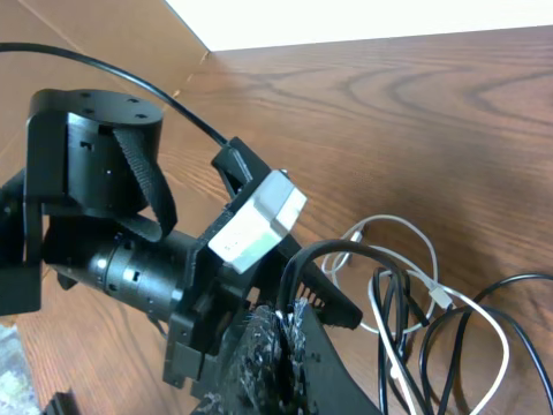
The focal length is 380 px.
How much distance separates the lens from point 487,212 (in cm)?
35.9

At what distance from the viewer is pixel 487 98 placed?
42.1cm

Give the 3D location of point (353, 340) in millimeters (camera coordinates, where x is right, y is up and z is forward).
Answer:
(76, -133, 373)

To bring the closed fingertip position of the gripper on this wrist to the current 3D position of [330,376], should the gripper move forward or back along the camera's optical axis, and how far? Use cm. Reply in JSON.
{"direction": "back", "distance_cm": 3.3}

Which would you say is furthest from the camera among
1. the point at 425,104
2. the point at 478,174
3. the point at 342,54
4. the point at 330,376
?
the point at 342,54

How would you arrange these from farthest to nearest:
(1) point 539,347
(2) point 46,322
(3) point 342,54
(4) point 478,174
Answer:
(2) point 46,322, (3) point 342,54, (4) point 478,174, (1) point 539,347

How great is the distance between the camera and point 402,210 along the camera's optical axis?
1.357 feet

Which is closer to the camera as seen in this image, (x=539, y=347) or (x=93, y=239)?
(x=93, y=239)

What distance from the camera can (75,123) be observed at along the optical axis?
191 millimetres

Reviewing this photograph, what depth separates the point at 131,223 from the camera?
225mm

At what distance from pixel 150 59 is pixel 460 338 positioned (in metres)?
0.873

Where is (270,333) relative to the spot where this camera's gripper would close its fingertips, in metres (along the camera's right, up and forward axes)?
(-0.001, 0.008, -0.016)

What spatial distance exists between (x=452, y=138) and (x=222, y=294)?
336 mm

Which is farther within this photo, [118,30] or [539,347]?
[118,30]

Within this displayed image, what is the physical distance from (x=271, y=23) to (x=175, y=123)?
0.312 m

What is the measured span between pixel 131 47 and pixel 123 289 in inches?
31.62

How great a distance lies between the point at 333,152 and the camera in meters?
0.521

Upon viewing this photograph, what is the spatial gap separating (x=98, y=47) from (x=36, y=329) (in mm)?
615

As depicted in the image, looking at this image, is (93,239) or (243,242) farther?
(93,239)

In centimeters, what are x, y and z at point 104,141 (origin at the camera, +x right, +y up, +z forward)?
(-9.0, 3.5, 19.5)

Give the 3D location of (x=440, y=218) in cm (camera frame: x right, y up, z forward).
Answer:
(16.9, -1.1, 38.4)

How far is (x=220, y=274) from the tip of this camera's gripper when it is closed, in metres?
0.123

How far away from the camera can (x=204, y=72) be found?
0.926m

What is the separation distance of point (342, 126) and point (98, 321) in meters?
0.523

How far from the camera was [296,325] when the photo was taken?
8.2 centimetres

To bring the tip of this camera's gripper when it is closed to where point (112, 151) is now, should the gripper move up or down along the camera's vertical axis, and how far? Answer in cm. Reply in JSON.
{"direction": "up", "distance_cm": 6.4}

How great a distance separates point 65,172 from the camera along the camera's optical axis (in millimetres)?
201
